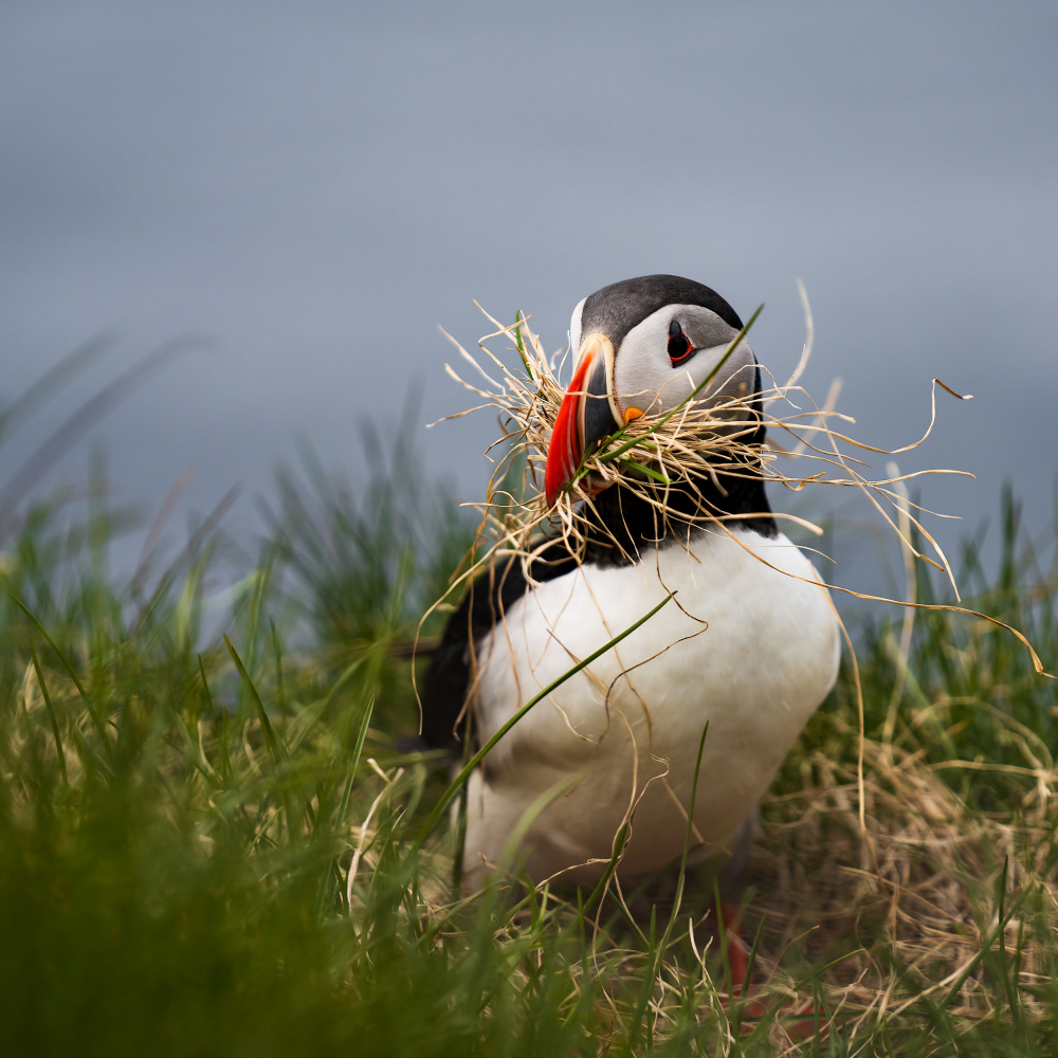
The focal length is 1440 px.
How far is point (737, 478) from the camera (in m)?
0.490
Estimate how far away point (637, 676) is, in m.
0.480
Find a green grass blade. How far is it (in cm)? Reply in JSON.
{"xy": [521, 714], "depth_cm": 39.3}
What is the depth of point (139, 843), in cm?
35.8
